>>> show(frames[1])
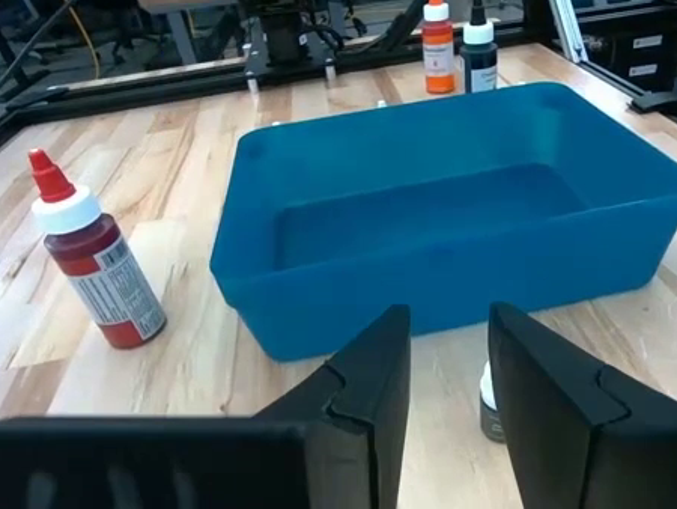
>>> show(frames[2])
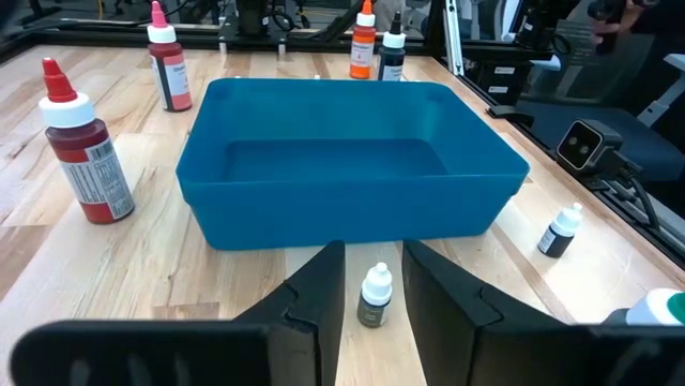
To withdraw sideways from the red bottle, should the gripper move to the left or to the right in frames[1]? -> right
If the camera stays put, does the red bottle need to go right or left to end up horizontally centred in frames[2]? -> right
